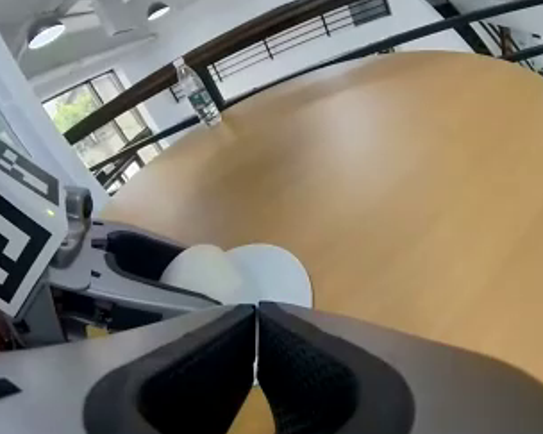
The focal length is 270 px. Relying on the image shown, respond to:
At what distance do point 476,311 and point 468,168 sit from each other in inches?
6.38

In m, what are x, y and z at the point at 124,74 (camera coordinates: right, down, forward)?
(-3.520, -3.290, 5.301)

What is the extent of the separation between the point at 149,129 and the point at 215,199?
609.6 centimetres

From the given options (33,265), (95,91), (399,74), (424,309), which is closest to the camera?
(33,265)

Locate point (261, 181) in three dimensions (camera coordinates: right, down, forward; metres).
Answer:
(-0.015, -0.055, 0.419)

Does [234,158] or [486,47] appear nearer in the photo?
[234,158]

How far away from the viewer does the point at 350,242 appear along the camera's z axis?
10.43 inches

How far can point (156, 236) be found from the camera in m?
0.238

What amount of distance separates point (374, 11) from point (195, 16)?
382.2 cm

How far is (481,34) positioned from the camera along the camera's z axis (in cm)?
332.7

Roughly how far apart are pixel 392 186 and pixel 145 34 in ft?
22.338

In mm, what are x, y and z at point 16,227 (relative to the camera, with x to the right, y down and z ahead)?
(-131, 11, 110)

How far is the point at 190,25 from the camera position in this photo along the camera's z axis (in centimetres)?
483.3

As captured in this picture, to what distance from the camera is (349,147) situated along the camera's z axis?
0.383 meters

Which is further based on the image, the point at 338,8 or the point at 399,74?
the point at 338,8

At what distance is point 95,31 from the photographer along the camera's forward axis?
3.500 m

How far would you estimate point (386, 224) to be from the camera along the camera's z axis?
26.0 cm

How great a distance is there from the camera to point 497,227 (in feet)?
0.656

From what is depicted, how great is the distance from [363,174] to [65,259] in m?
0.315

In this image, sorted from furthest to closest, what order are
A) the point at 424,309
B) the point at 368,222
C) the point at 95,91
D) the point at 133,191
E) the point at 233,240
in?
the point at 95,91, the point at 133,191, the point at 233,240, the point at 368,222, the point at 424,309

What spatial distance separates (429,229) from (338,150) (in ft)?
0.647

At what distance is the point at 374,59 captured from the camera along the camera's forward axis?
2.073 feet

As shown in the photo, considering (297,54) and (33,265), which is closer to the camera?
(33,265)
